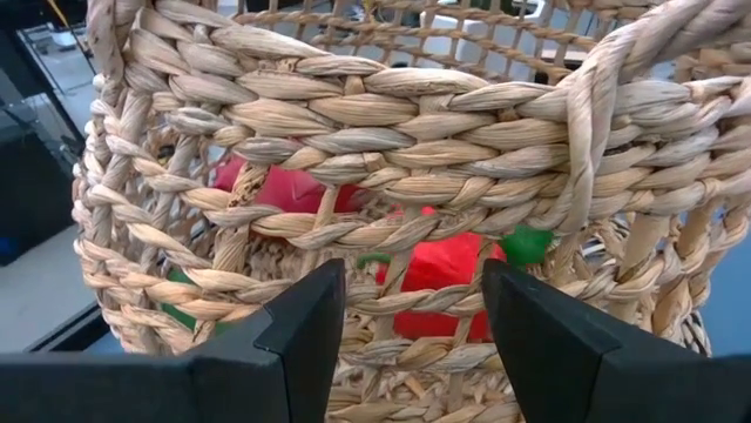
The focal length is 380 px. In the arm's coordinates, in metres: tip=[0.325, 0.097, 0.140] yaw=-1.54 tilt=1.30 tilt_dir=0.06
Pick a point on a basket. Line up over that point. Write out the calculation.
Basket: pixel (603, 158)
Going straight down, the gripper lands at: (413, 280)
Gap right in the image ≈ 0.053 m
Gap up in the image ≈ 0.013 m
Image right, in the arm's axes = (cos(yaw), sin(yaw)) = (cos(-1.54), sin(-1.54)) = (0.031, -1.000)
Image up, in the arm's axes = (-sin(yaw), cos(yaw)) = (1.000, 0.031)
Move = gap right * image right + gap up * image up = 0.053 * (0.031, -1.000) + 0.013 * (1.000, 0.031) = (0.015, -0.053) m
Goal = tip + move = (0.325, 0.097) + (0.015, -0.053) = (0.340, 0.044) m
Distance to move = sqrt(0.015^2 + (-0.053)^2) = 0.055 m
Lined up before the move (within 0.02 m)? 0.055 >= 0.02, so no
